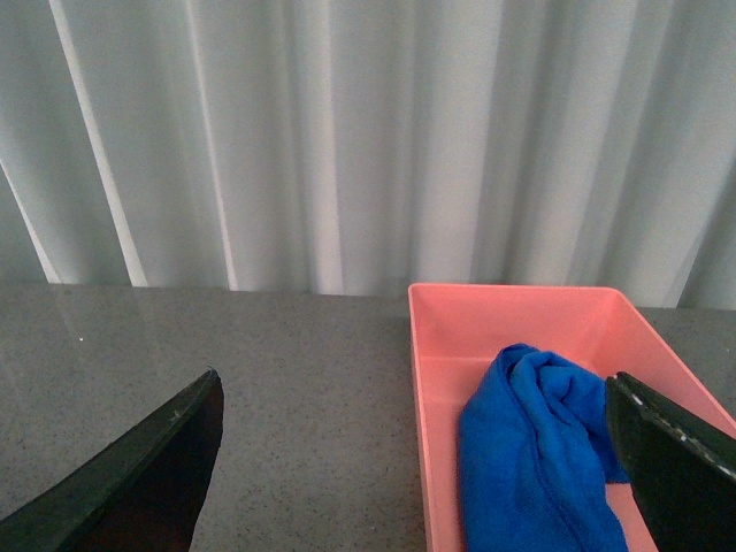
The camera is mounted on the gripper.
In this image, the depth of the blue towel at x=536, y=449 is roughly 37 cm.
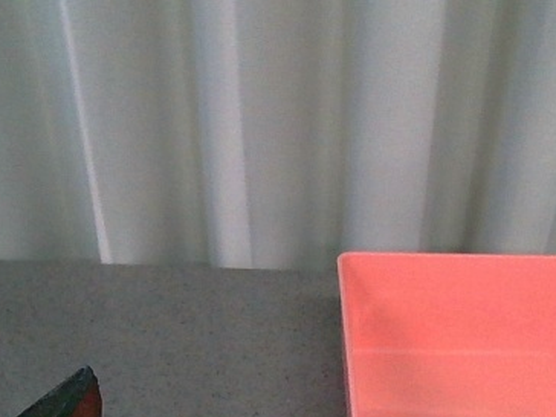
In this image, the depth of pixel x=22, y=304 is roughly 64 cm.
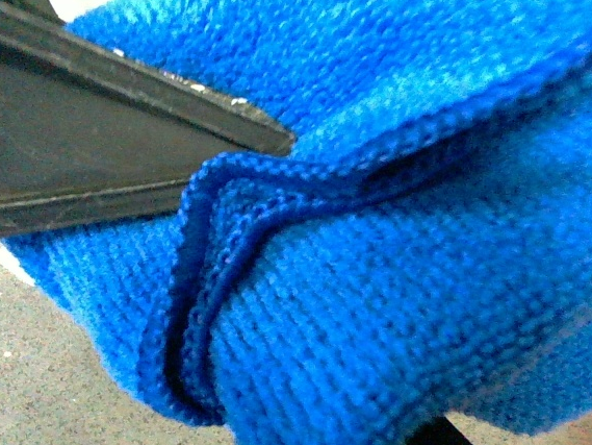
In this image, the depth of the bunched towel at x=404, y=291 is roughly 5 cm.
